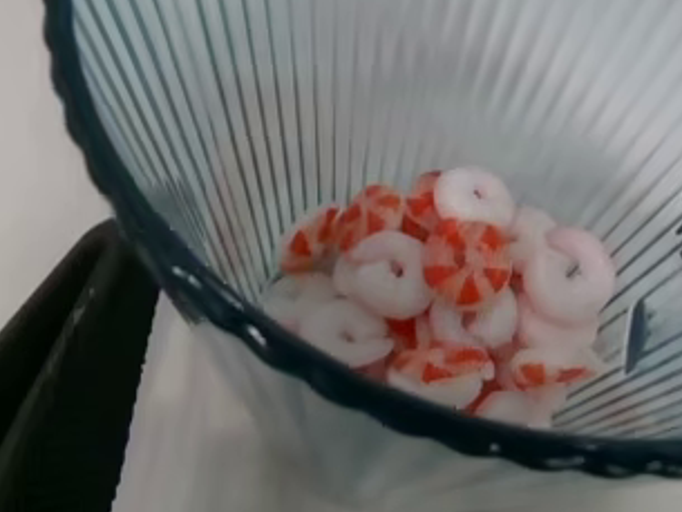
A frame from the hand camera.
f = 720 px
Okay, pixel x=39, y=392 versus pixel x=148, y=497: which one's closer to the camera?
pixel x=39, y=392
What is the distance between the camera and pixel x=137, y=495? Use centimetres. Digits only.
14.7
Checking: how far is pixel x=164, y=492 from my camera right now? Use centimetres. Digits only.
14.8
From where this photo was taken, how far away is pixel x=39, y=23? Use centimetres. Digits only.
19.7
